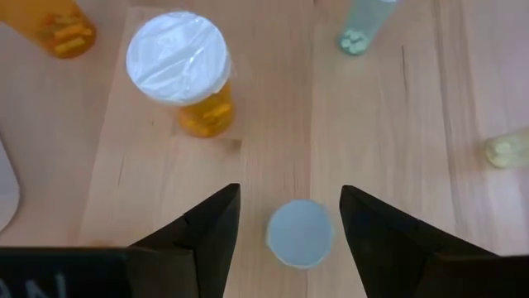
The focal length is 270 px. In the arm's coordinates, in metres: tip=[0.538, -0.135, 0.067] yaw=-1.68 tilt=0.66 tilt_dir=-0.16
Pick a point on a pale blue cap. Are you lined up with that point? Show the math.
Pale blue cap: at (301, 233)
Where the gripper would land if lowered straight down: (290, 199)
Error right in the image ≈ 0.005 m
Error up in the image ≈ -0.014 m
Image right, in the arm's axes = (cos(yaw), sin(yaw)) = (cos(-1.68), sin(-1.68)) = (-0.109, -0.994)
Image up, in the arm's axes = (-sin(yaw), cos(yaw)) = (0.994, -0.109)
Move = error right * image right + error up * image up = 0.005 * (-0.109, -0.994) + (-0.014) * (0.994, -0.109) = (-0.014, -0.003) m
Goal = tip + move = (0.538, -0.135) + (-0.014, -0.003) = (0.524, -0.138) m
Length of the move = sqrt((-0.014)^2 + (-0.003)^2) = 0.014 m
Lined up (within 0.02 m)? 0.014 < 0.02, so yes
